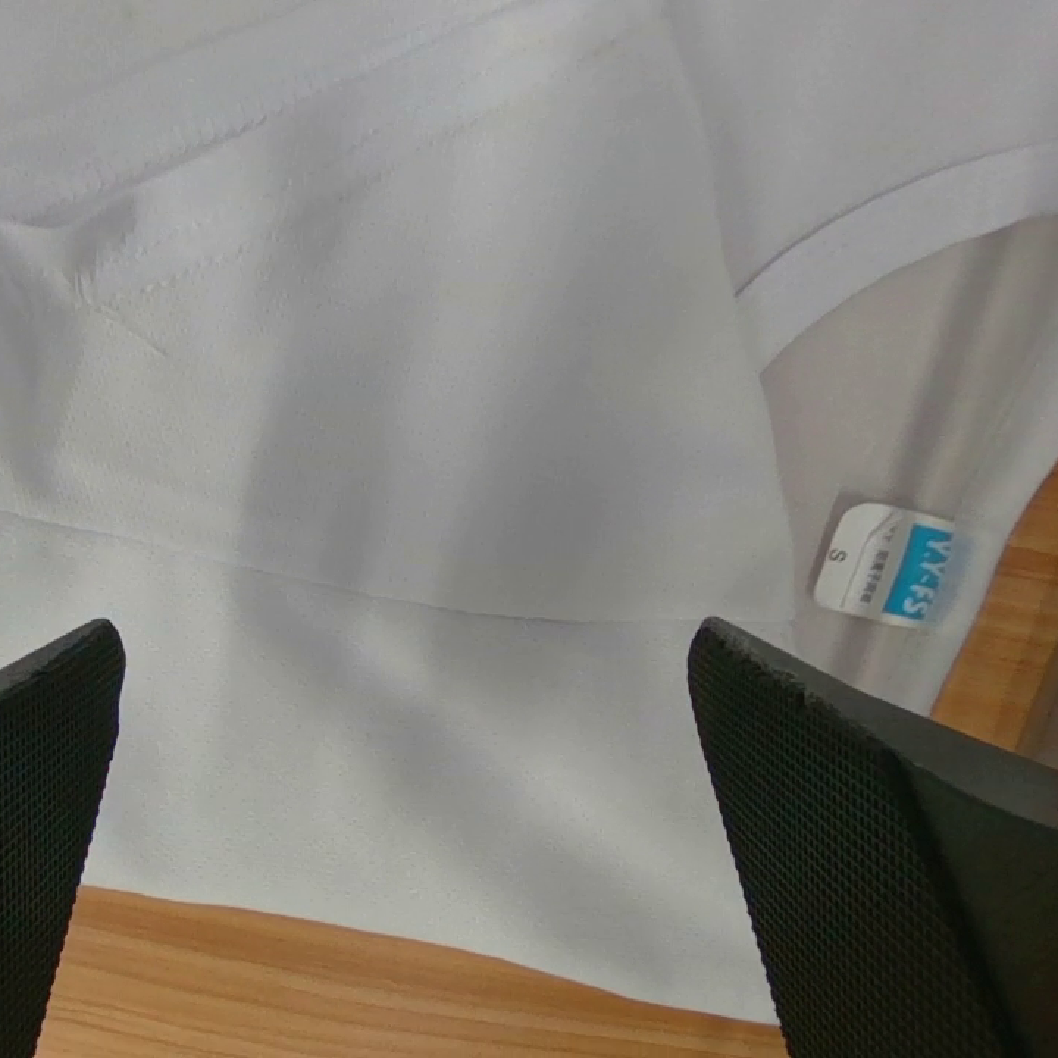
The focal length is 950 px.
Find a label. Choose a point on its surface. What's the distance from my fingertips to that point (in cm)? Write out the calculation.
Where the fingertips would meet: pixel (412, 635), depth ≈ 14.9 cm
Label: pixel (888, 553), depth ≈ 20.8 cm
Ahead = object depth - fingertip depth = 20.8 - 14.9 = 5.9 cm
Right of the fingertips ≈ 10.5 cm
Down from the fingertips ≈ -1.1 cm
Straight-line distance = sqrt(ahead^2 + right^2 + down^2) = sqrt(5.9^2 + 10.5^2 + (-1.1)^2) = 12.1 cm
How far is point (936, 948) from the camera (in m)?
0.080
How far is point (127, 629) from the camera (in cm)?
20.5
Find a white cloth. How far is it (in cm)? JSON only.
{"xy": [326, 409], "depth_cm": 19.6}
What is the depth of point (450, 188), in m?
0.188
